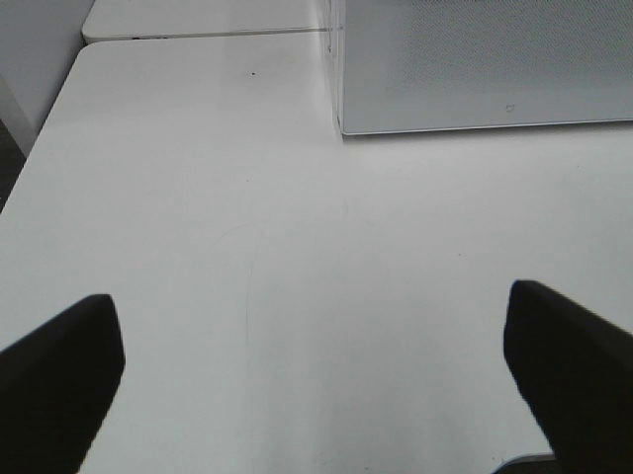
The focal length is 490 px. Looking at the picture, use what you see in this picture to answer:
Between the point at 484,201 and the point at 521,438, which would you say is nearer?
the point at 521,438

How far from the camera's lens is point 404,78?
18.94 inches

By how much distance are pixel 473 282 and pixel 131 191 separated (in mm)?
346

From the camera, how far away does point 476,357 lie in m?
0.376

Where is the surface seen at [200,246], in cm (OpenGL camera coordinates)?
(-10.6, -2.9, -45.4)

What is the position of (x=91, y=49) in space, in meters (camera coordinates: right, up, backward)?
(-0.312, 0.232, -0.690)

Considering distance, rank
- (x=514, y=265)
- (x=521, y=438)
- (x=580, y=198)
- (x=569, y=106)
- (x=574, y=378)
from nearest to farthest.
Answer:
(x=574, y=378) → (x=521, y=438) → (x=514, y=265) → (x=580, y=198) → (x=569, y=106)

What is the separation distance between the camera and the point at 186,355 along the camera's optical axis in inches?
15.10

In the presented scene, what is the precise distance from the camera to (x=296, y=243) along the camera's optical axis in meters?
0.454

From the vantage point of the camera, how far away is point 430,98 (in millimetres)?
501

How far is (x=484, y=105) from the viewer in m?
0.512

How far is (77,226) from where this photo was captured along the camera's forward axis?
47.5 centimetres

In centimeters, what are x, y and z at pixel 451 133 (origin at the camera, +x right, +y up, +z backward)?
(15.3, 9.2, -54.9)

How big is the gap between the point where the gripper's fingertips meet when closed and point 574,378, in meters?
0.056

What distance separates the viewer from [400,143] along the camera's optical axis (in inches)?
21.34

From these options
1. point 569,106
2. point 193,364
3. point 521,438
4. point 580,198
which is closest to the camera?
point 521,438

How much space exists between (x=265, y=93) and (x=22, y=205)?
296 mm

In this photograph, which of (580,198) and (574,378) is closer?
(574,378)

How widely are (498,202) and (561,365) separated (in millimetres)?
405

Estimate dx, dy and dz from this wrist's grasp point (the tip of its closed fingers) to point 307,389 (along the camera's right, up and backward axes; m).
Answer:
(-0.006, -0.098, -0.243)

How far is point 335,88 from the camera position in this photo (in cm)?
54.1

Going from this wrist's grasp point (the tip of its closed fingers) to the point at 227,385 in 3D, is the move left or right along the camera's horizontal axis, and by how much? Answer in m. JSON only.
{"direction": "left", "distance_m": 0.065}

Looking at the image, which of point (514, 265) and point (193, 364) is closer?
point (193, 364)

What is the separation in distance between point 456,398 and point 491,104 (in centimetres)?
30.4

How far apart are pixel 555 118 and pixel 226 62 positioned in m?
0.412

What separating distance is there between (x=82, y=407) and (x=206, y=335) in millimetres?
300

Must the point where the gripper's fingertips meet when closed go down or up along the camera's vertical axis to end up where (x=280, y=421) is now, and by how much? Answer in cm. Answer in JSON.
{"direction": "down", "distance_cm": 11.5}
